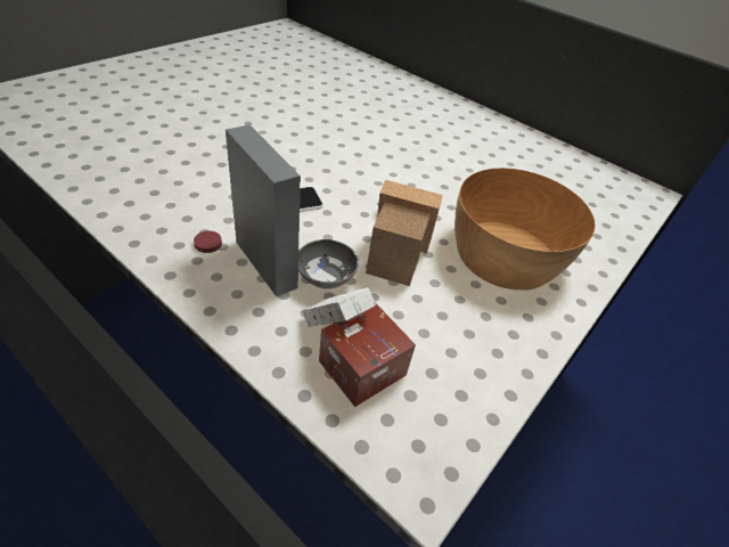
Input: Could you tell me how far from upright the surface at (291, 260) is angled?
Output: 0°
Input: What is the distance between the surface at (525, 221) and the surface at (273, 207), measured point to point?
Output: 55.9 cm
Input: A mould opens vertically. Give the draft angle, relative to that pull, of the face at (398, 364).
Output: 0°
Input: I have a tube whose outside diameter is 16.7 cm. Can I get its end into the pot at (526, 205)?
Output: Yep
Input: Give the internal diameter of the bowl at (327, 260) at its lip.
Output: 10.0 cm
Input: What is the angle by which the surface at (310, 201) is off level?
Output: 1°
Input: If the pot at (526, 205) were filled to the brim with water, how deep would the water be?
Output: 11.5 cm
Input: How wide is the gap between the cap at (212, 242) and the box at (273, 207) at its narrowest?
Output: 2.4 cm
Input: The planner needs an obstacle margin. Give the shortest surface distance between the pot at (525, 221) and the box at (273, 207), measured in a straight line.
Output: 29.0 cm
